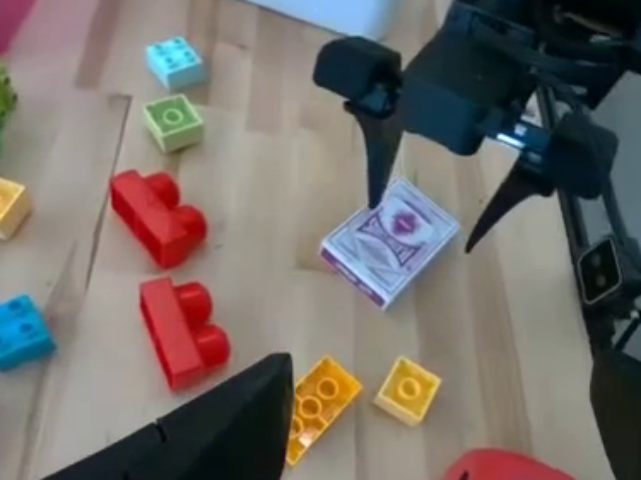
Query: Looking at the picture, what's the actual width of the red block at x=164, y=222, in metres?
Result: 0.039 m
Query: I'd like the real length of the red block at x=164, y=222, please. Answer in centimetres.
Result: 6.9 cm
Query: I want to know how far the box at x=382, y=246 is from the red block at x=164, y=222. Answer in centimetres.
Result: 14.8 cm
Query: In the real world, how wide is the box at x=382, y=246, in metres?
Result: 0.061 m
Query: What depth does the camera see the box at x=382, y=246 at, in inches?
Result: 15.9 in
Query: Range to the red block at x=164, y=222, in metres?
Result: 0.356 m
